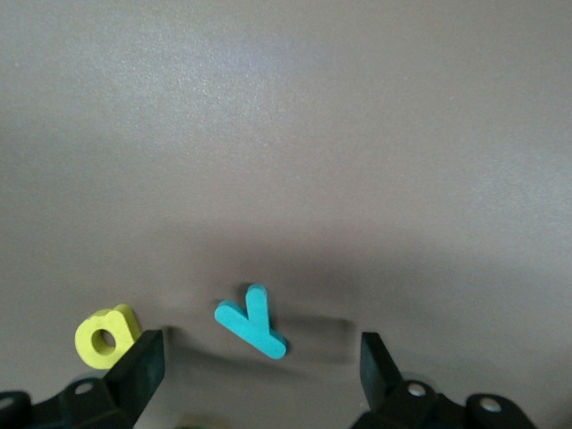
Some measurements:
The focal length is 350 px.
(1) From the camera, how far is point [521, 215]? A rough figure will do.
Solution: 15 centimeters
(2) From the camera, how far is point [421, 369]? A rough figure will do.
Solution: 16 centimeters
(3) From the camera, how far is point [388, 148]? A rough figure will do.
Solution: 15 centimeters
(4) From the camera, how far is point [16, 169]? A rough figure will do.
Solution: 15 centimeters
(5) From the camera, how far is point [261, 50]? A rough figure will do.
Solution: 14 centimeters
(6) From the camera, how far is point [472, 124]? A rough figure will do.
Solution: 15 centimeters
